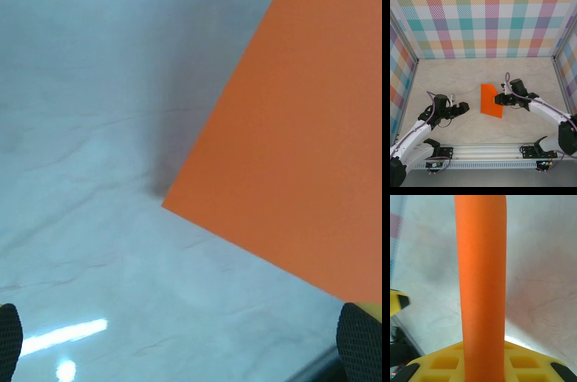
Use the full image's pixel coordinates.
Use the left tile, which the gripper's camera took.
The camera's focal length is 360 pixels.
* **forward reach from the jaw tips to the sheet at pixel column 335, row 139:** 114 millimetres.
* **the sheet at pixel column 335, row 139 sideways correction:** 85 millimetres right.
